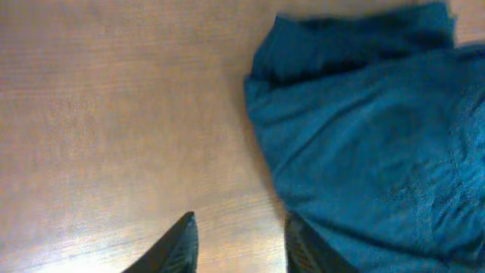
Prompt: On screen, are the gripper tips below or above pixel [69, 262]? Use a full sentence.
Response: In the picture, the gripper tips are above pixel [69, 262].

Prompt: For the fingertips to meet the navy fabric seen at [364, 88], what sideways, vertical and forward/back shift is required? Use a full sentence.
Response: Along the gripper's own axes, the navy fabric is offset from the fingertips by 13.4 cm to the right, 0.2 cm up and 19.6 cm forward.

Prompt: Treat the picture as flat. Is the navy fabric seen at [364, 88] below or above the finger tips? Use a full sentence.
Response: The navy fabric seen at [364, 88] appears above the finger tips in the picture.

